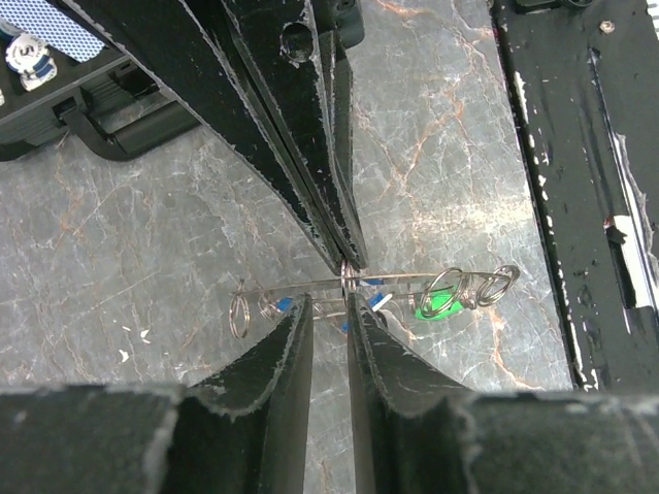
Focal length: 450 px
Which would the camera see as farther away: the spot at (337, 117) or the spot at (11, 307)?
The spot at (11, 307).

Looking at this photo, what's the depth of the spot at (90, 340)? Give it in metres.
About 0.384 metres.

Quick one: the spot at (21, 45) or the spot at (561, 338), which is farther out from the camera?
The spot at (21, 45).

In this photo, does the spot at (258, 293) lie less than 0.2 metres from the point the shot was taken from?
No.

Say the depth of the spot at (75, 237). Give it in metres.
About 0.403 metres.

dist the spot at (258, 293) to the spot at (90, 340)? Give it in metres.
About 0.155 metres.

